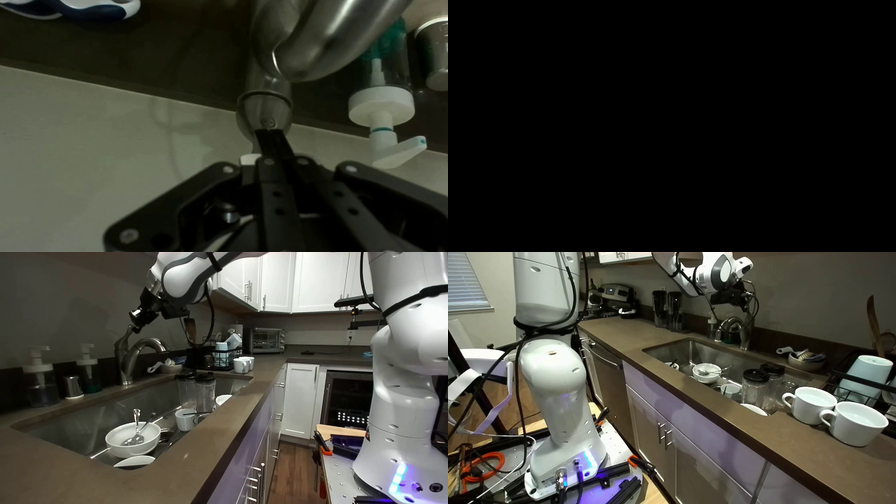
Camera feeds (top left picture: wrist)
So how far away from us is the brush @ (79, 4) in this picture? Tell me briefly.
It's about 30.6 centimetres away.

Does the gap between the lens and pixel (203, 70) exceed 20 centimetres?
yes

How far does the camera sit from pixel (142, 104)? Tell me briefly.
Somewhere near 36.1 centimetres.

